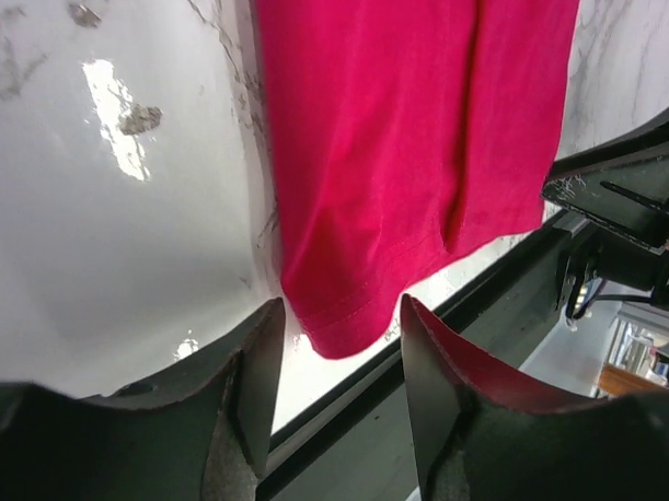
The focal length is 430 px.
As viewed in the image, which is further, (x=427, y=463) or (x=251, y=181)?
(x=251, y=181)

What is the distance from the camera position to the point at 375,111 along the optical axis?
0.157m

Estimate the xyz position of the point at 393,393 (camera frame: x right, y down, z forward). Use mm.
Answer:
(35, 85, 252)

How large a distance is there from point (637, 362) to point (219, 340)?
1395 mm

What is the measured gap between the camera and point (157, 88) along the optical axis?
0.365ft

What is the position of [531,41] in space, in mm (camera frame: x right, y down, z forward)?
(103, -109, 219)

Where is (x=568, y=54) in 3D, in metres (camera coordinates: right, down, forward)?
(0.143, -0.120, 0.256)

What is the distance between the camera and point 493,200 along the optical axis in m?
0.243

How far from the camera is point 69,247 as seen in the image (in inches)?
4.27

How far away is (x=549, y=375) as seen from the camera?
0.519m

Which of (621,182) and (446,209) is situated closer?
(446,209)

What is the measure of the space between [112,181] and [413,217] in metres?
0.126

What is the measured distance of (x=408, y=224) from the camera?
0.194 meters

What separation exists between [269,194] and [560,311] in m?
0.412

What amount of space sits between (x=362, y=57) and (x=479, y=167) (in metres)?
0.101

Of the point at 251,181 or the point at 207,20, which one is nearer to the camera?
the point at 207,20

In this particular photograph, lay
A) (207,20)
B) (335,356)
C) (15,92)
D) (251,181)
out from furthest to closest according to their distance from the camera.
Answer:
1. (335,356)
2. (251,181)
3. (207,20)
4. (15,92)

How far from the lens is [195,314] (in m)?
0.141

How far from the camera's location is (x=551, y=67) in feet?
0.799

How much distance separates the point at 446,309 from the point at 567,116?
7.00 inches

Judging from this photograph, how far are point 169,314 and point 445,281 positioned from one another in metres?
0.171

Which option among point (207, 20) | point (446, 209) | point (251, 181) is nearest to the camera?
point (207, 20)

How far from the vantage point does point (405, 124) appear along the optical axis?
0.176 meters
